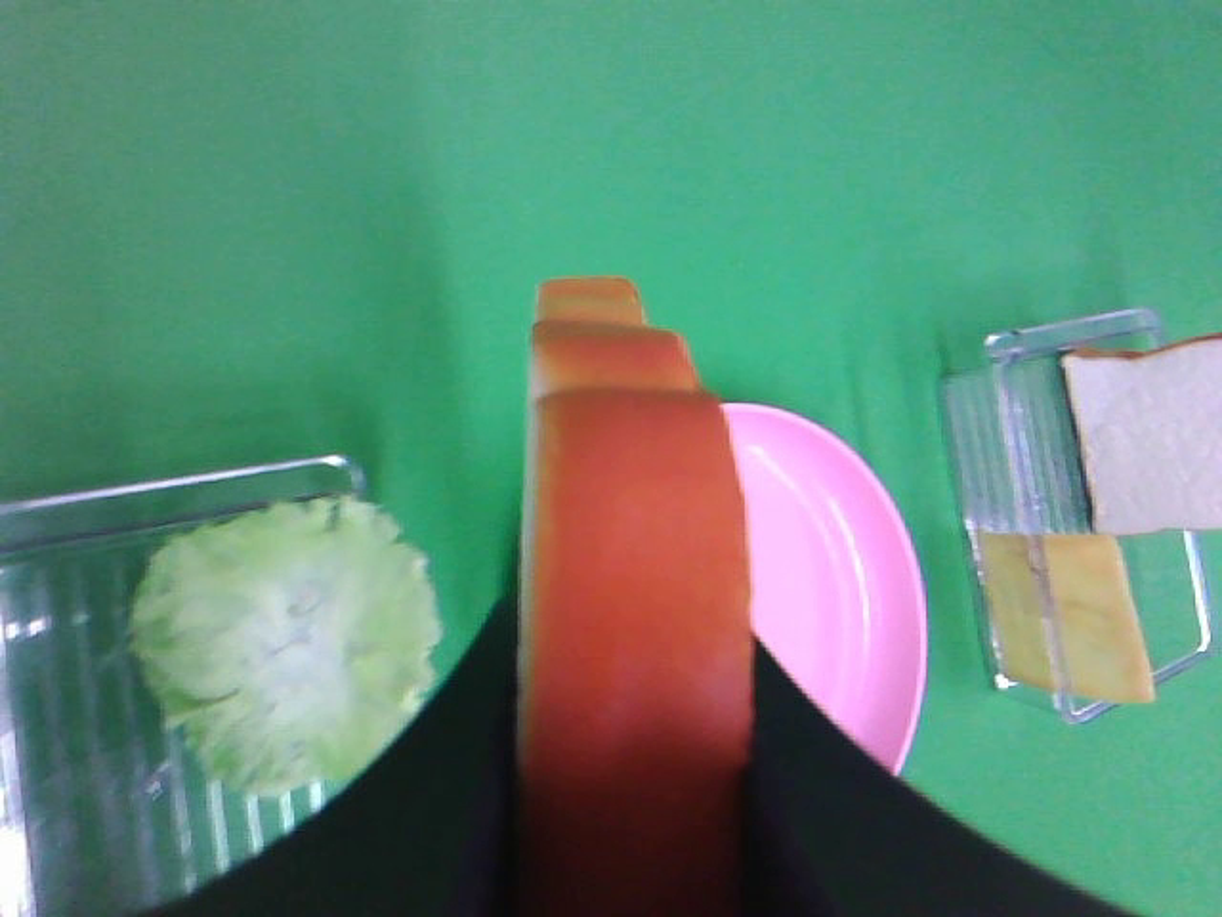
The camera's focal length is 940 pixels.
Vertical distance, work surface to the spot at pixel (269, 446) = 0.0 cm
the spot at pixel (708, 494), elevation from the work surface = 29.9 cm
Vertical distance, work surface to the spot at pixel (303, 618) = 3.2 cm
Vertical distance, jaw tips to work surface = 25.5 cm
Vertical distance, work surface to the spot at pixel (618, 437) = 29.5 cm
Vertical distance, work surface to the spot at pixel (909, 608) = 2.9 cm
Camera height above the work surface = 36.3 cm
